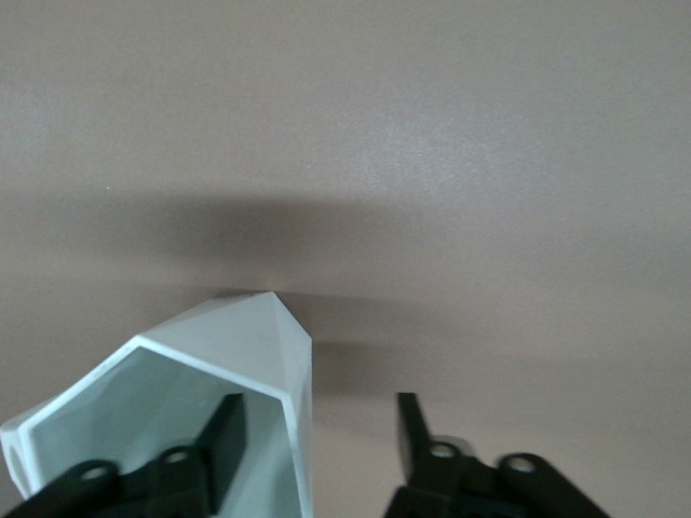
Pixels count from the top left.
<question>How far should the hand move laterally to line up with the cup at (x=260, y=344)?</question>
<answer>0.9 inches left, more or less.</answer>
